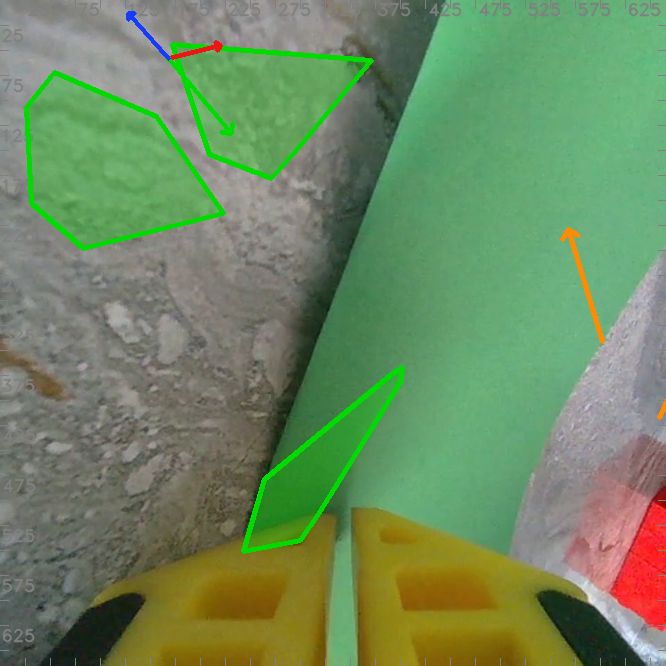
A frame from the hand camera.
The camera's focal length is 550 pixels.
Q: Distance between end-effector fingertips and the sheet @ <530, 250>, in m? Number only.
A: 0.062
